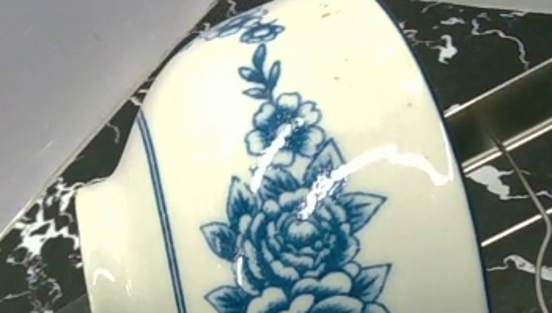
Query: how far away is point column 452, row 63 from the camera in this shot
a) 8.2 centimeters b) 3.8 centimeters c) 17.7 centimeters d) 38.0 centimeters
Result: d) 38.0 centimeters
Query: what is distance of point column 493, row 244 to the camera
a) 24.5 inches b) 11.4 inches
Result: b) 11.4 inches
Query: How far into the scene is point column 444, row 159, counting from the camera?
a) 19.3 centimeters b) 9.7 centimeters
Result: b) 9.7 centimeters
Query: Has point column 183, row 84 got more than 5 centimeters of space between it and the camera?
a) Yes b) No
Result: a) Yes
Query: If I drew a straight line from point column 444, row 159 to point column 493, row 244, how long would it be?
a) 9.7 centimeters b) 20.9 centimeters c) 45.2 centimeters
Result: b) 20.9 centimeters
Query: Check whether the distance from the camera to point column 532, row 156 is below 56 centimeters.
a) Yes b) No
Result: a) Yes
